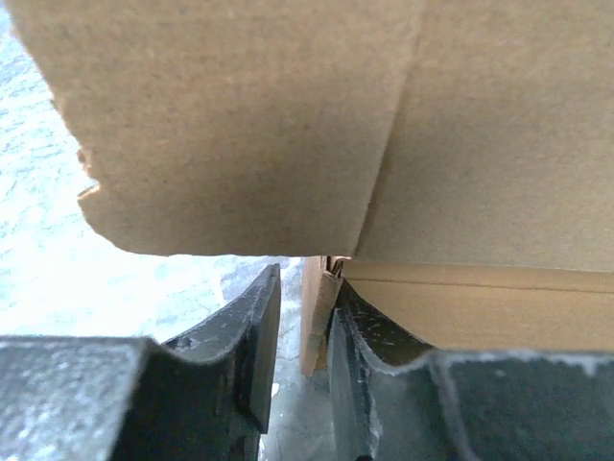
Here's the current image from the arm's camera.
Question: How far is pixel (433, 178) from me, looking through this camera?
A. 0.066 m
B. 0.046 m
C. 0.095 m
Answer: A

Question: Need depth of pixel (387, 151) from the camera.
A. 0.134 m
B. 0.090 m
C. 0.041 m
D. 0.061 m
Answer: D

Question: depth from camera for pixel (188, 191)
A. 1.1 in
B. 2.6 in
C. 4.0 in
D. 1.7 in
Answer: B

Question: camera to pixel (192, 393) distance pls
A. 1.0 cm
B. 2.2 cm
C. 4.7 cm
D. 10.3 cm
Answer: C

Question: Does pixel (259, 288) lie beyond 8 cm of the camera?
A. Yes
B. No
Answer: A

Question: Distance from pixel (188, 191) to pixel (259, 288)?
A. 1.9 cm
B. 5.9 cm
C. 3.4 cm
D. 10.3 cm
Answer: B

